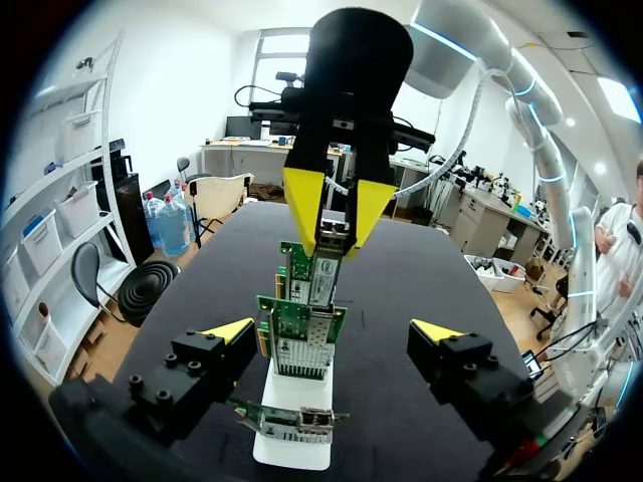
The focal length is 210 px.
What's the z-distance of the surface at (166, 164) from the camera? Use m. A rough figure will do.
The surface at (166, 164) has a depth from the camera of 1.65 m.
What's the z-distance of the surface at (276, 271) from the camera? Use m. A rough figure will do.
The surface at (276, 271) has a depth from the camera of 0.39 m.
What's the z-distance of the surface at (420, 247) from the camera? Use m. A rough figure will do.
The surface at (420, 247) has a depth from the camera of 0.55 m.
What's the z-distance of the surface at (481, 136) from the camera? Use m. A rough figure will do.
The surface at (481, 136) has a depth from the camera of 2.17 m.
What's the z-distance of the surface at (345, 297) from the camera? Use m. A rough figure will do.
The surface at (345, 297) has a depth from the camera of 0.36 m.
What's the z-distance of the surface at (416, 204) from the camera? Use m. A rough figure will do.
The surface at (416, 204) has a depth from the camera of 2.73 m.
